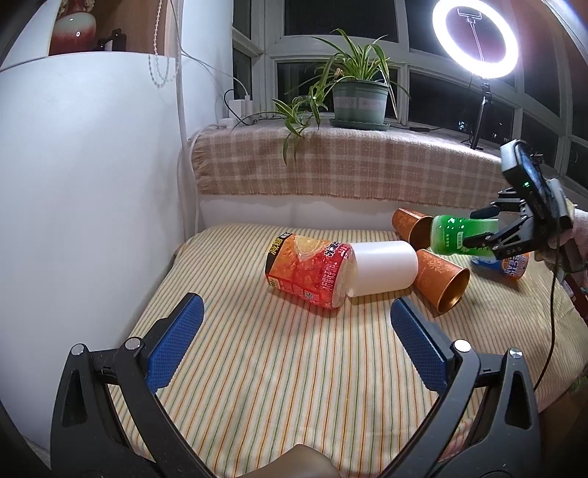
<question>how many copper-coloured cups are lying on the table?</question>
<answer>two copper cups</answer>
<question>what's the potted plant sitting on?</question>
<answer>the potted plant is on the window ledge, which has a checked cloth over it.</answer>
<question>Find which of the striped cloth @ [276, 368] and the white cup @ [382, 268] lies farther from the camera.</question>
<answer>the white cup</answer>
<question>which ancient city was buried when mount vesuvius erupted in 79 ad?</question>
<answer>pompeii, along with herculaneum</answer>
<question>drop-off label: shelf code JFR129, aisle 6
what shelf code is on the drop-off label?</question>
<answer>the shelf code is JFR129.</answer>
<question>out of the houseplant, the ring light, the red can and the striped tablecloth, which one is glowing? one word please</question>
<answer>light</answer>
